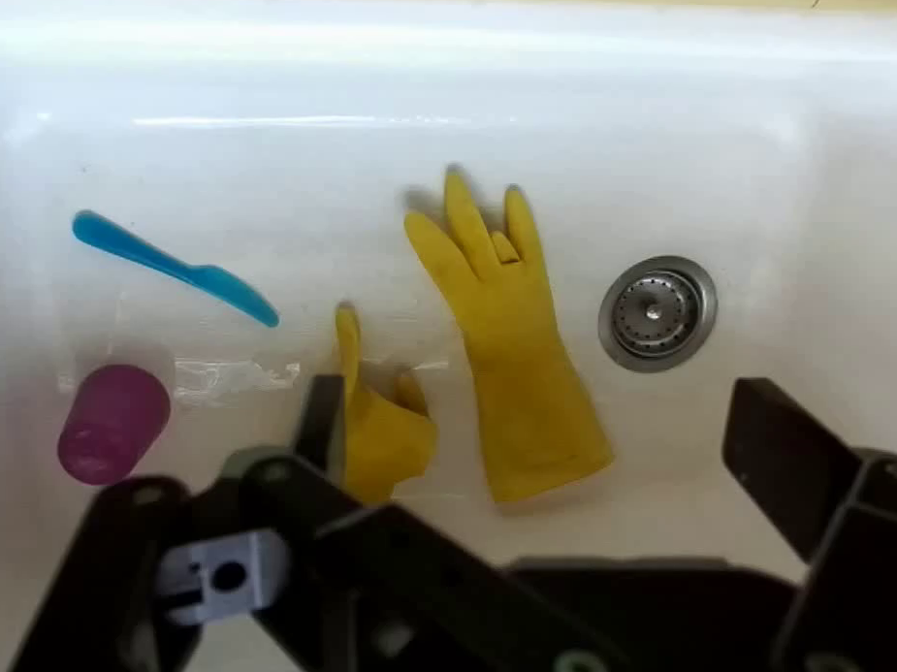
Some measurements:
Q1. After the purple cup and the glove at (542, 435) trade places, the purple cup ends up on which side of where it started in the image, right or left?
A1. Right

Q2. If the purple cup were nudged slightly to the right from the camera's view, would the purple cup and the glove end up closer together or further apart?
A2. Closer together

